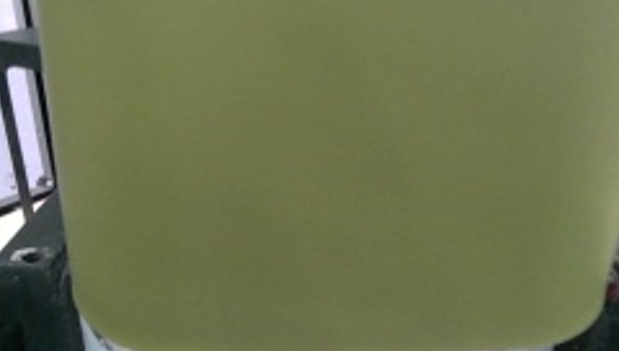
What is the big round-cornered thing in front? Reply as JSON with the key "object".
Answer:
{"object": "smooth, plain olive-green panel or pad, exact identity unclear"}
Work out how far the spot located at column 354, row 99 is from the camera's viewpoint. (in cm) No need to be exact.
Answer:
Depth: 5 cm.
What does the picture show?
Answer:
A plain olive-green surface with rounded lower corners fills most of the view, with parts of dark equipment visible at the edges.
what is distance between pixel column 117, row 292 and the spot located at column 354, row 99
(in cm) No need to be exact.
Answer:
Around 3 cm, point to point.
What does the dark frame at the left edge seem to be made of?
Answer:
It looks like it is made of dark metal or hard plastic.
